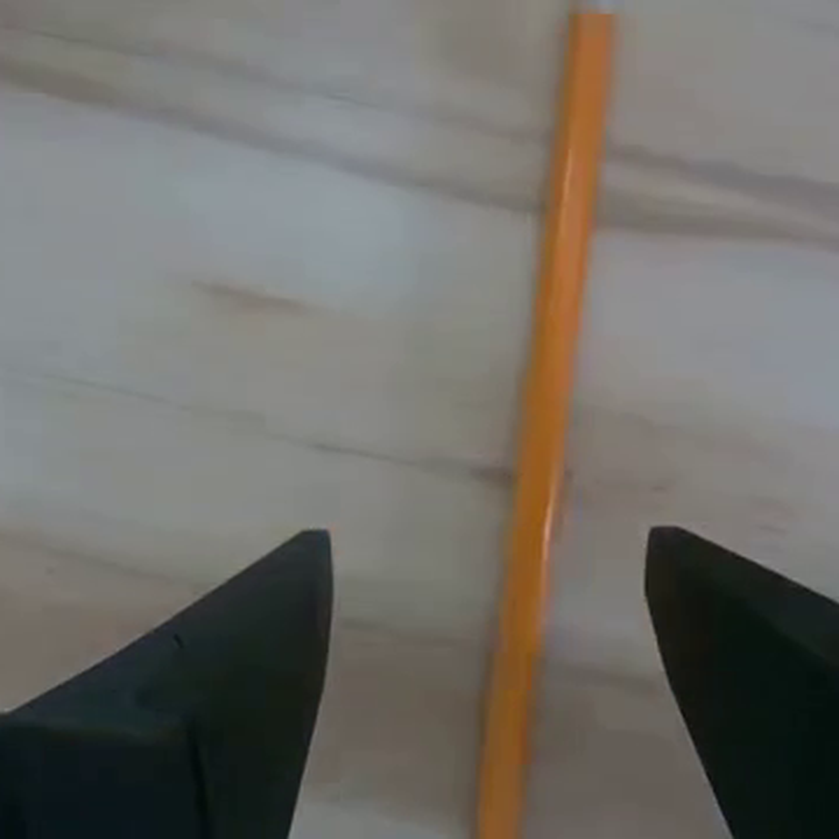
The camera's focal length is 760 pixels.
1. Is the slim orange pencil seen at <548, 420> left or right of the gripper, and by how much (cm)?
Estimate: 1.2 centimetres to the right.
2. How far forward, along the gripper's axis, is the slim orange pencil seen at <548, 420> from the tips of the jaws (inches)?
Estimated 1.0 inches.
